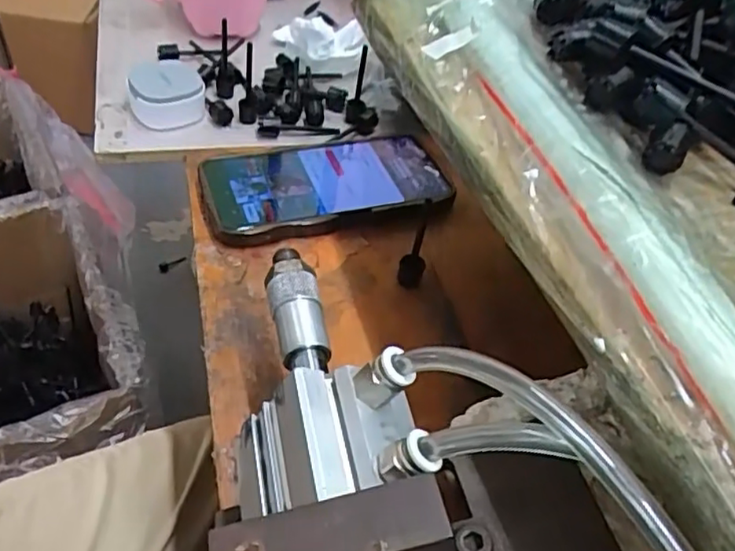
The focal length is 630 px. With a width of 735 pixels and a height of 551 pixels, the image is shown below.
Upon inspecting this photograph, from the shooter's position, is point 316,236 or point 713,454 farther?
point 316,236

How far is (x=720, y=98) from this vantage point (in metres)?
0.281

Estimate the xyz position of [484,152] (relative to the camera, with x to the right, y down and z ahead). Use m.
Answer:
(0.047, -0.050, 0.262)

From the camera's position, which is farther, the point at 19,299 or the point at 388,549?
the point at 19,299

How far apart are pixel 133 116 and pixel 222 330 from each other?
0.216 meters

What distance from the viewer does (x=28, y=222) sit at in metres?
0.756

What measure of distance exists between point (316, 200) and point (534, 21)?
0.541 feet

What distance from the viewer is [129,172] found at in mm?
1237

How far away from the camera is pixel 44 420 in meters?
0.561

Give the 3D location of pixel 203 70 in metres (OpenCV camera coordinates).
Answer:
(-0.132, -0.165, 0.498)

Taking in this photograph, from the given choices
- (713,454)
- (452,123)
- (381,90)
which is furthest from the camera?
(381,90)

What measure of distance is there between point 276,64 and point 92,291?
0.338m

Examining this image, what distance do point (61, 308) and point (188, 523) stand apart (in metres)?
0.522

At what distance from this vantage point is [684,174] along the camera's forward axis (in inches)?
10.34

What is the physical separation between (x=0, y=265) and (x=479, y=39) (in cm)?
71.7

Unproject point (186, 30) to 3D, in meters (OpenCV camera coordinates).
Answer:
(-0.159, -0.215, 0.542)

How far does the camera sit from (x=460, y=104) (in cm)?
28.4

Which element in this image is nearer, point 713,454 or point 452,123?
point 713,454

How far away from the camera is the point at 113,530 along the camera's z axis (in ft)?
1.390

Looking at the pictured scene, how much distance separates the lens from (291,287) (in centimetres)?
28.1

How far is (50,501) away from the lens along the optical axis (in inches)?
16.78

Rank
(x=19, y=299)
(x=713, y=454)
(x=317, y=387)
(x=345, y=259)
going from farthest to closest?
(x=19, y=299), (x=345, y=259), (x=317, y=387), (x=713, y=454)

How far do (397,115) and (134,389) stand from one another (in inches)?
14.20
